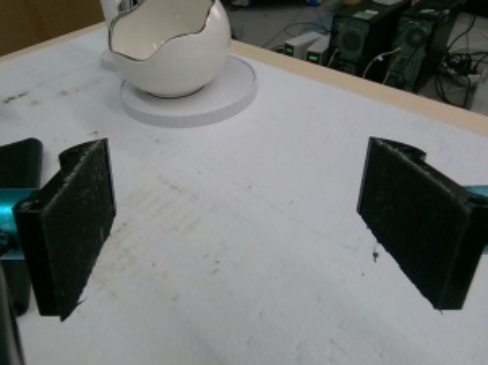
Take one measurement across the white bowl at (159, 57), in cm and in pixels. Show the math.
Real size ≈ 12.2 cm
Edge pixels: (126, 77), (222, 5)
Size in the image = √((222 − 126)² + (77 − 5)²) = 120 px
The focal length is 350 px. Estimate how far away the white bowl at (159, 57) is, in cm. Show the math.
Depth = focal length × real size ÷ size in the image = 350 × 12.2 ÷ 120 = 35.6 cm
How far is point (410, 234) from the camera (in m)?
0.09
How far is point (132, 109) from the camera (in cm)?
39.6
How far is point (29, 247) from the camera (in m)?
0.07
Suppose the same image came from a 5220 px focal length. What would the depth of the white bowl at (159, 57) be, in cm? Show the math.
Depth = focal length × real size ÷ size in the image = 5220 × 12.2 ÷ 120 = 530.7 cm
